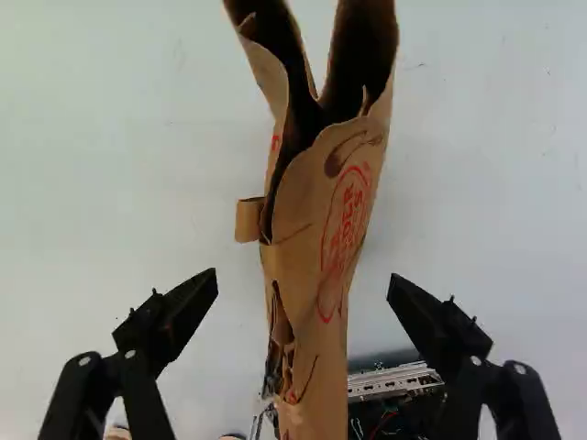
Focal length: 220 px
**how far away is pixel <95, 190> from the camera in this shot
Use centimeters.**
roughly 45.0 cm

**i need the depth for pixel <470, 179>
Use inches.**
roughly 16.3 in

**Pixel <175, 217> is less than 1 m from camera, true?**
yes

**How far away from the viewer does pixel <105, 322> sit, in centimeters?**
roughly 58.9 cm

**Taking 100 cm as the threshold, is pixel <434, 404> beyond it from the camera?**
no

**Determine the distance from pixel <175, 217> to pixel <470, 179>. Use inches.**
roughly 23.6 in

